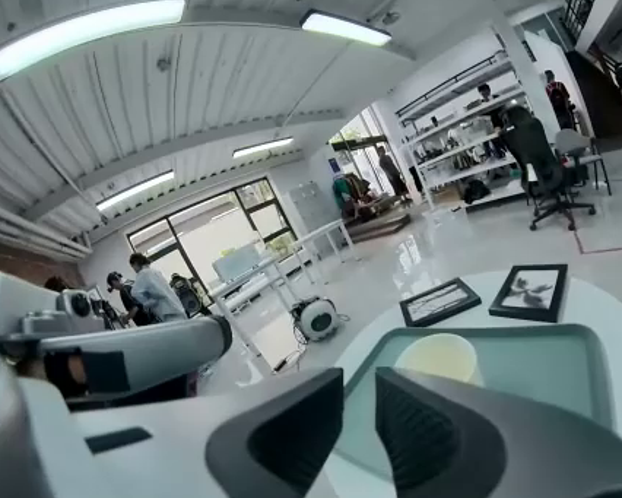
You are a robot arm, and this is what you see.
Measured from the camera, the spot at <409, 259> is 2.45m away.
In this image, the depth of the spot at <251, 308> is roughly 3.96m.
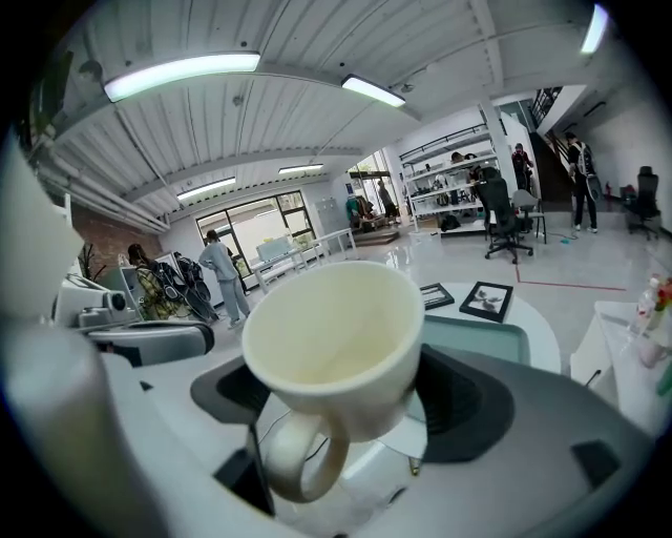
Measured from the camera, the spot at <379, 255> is 3.29m away.
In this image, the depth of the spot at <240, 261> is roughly 4.14m.
